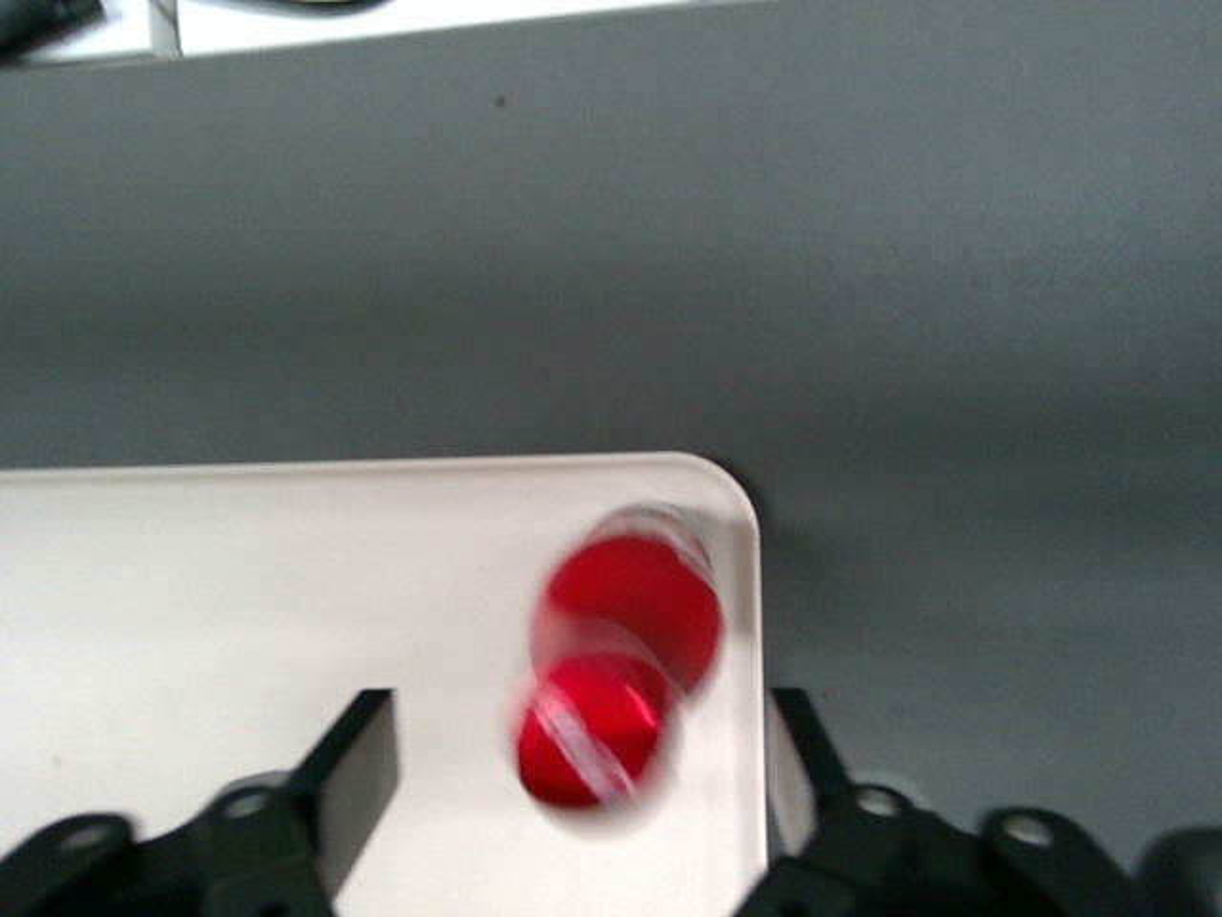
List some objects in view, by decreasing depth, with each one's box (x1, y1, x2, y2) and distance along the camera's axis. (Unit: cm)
- white tray: [0, 453, 766, 917], 30.4 cm
- red plastic bottle: [517, 504, 722, 808], 16.6 cm

